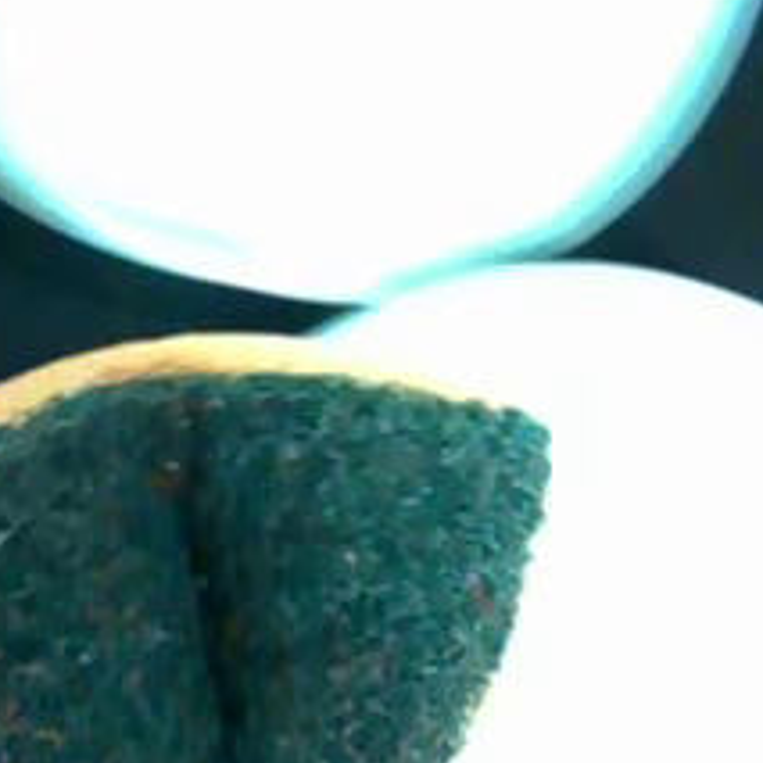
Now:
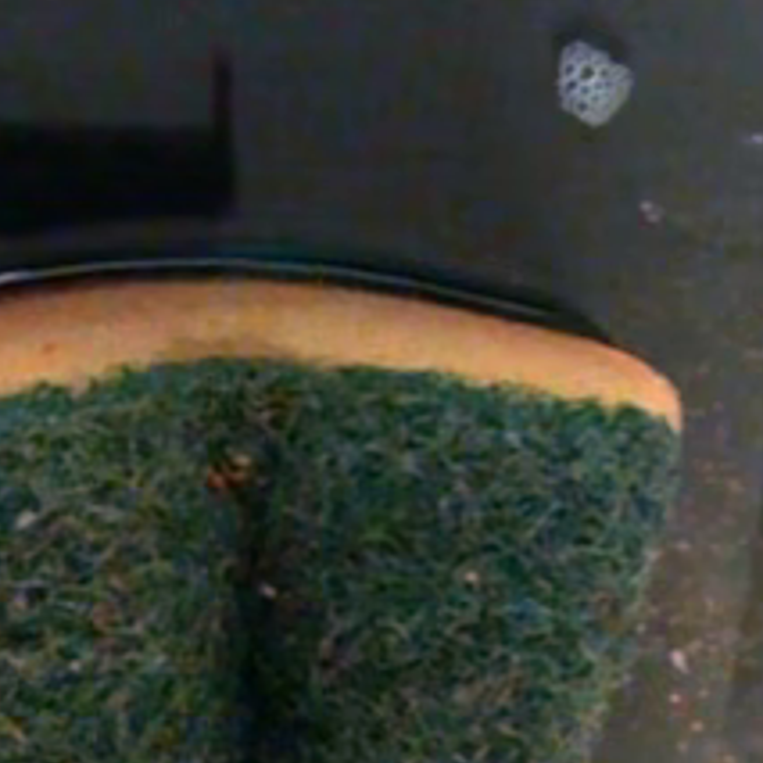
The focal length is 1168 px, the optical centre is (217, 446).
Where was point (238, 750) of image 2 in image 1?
moved
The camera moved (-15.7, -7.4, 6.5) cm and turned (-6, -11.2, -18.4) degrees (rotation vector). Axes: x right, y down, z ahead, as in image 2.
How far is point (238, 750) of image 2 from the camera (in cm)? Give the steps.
In image 1: it moved, so can't triangulate
Depth by eye ≈ 7.9 cm
